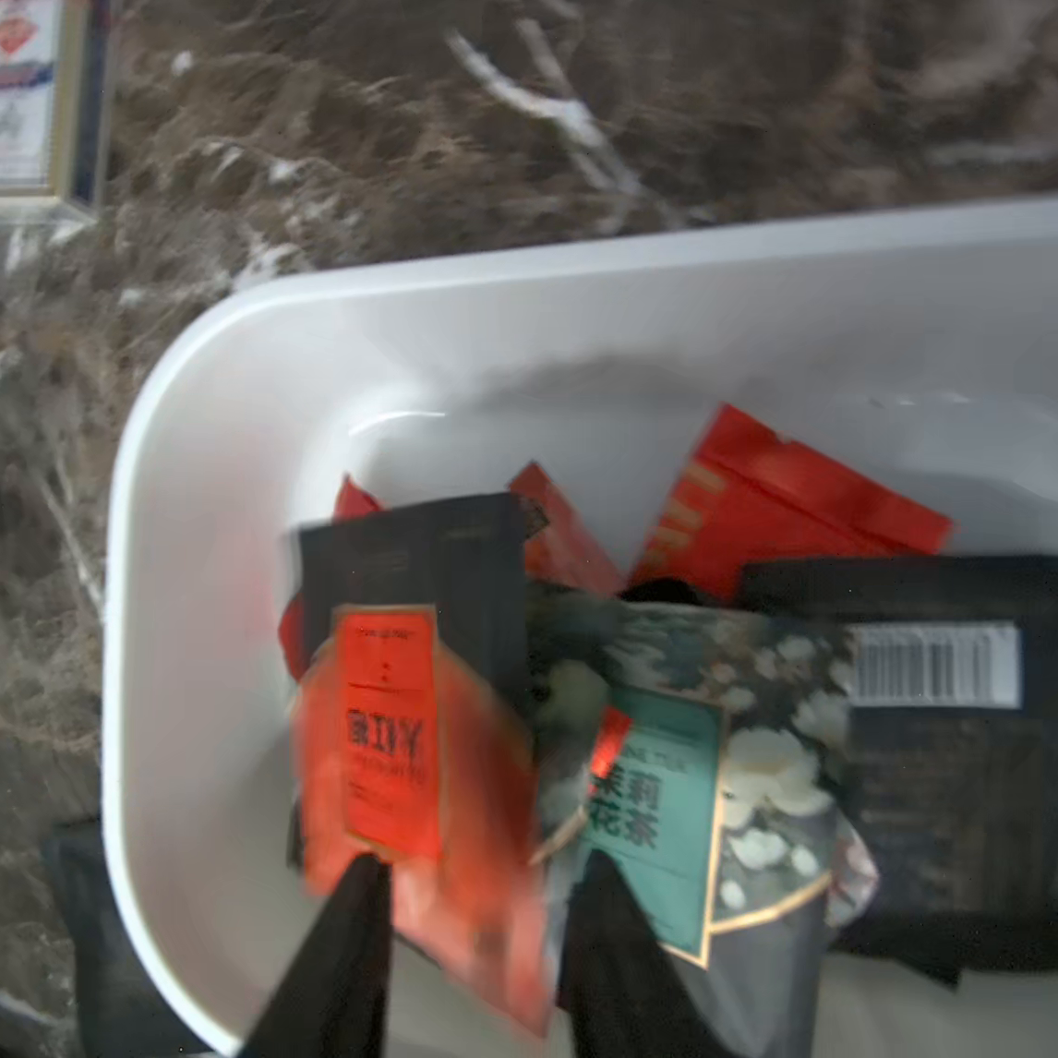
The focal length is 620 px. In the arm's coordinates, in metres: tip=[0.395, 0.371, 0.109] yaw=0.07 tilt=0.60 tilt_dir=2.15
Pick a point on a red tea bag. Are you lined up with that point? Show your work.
Red tea bag: at (761, 501)
Going straight down, the gripper lands at: (495, 838)
Gap right in the image ≈ 0.048 m
Gap up in the image ≈ 0.057 m
Image right, in the arm's axes = (cos(yaw), sin(yaw)) = (cos(0.07), sin(0.07)) = (0.998, 0.070)
Image up, in the arm's axes = (-sin(yaw), cos(yaw)) = (-0.070, 0.998)
Move = gap right · image right + gap up · image up = 0.048 · (0.998, 0.070) + 0.057 · (-0.070, 0.998) = (0.044, 0.060) m
Goal = tip + move = (0.395, 0.371) + (0.044, 0.060) = (0.439, 0.431) m
Length of the move = √(0.044² + 0.060²) = 0.074 m
Lined up (within 0.02 m)? 0.074 ≥ 0.02, so no
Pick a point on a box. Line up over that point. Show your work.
Box: at (41, 2)
Going straight down, the gripper lands at: (495, 838)
Gap right in the image ≈ -0.182 m
Gap up in the image ≈ 0.225 m
Image right, in the arm's axes = (cos(yaw), sin(yaw)) = (cos(0.07), sin(0.07)) = (0.998, 0.070)
Image up, in the arm's axes = (-sin(yaw), cos(yaw)) = (-0.070, 0.998)
Move = gap right · image right + gap up · image up = -0.182 · (0.998, 0.070) + 0.225 · (-0.070, 0.998) = (-0.197, 0.212) m
Goal = tip + move = (0.395, 0.371) + (-0.197, 0.212) = (0.198, 0.583) m
Length of the move = √((-0.197)² + 0.212²) = 0.289 m
Already lined up (within 0.02 m)? 0.289 ≥ 0.02, so no
